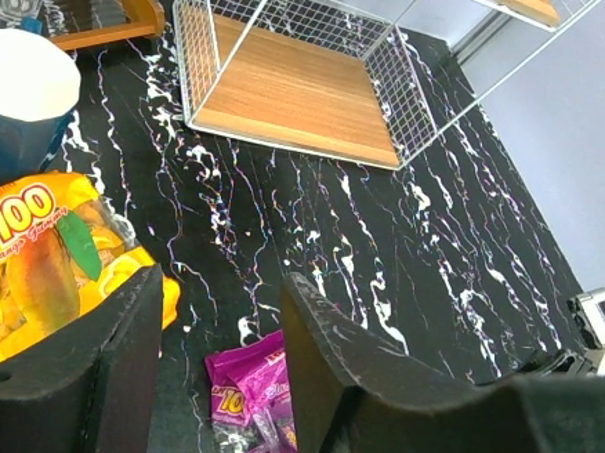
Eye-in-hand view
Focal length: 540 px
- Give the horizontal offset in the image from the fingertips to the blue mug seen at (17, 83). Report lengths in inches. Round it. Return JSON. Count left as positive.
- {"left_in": 6}
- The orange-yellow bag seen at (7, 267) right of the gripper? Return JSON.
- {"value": false}
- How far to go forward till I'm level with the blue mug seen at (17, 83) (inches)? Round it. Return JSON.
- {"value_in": 9}
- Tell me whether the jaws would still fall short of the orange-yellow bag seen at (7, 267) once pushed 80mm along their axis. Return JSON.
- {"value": true}
